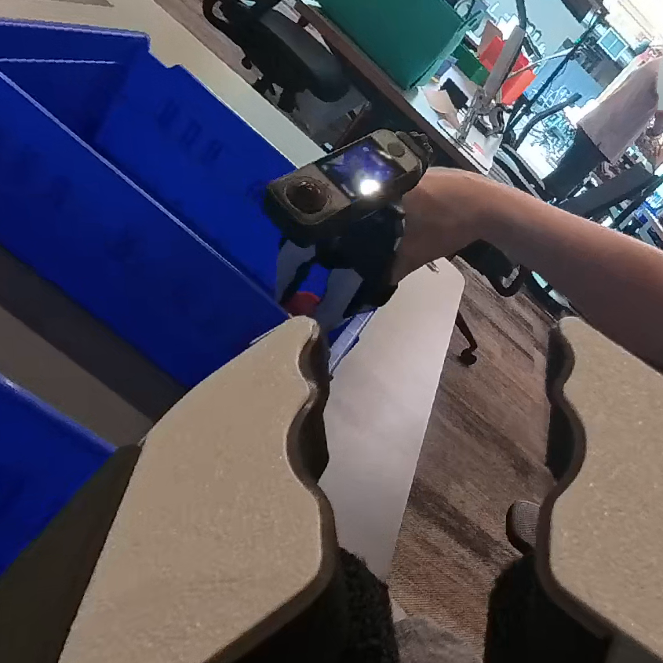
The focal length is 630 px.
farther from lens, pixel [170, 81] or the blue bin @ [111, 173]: Pixel [170, 81]
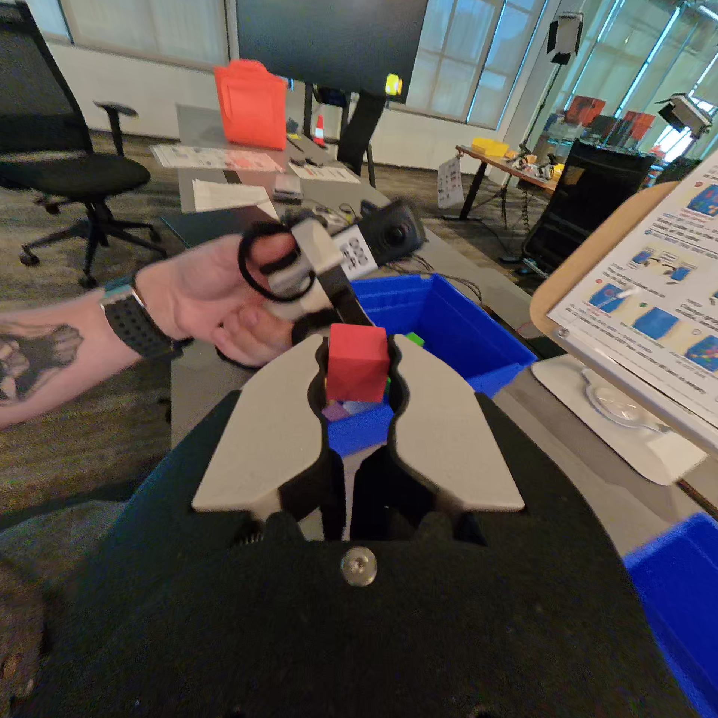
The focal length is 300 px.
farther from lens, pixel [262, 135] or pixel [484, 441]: Pixel [262, 135]
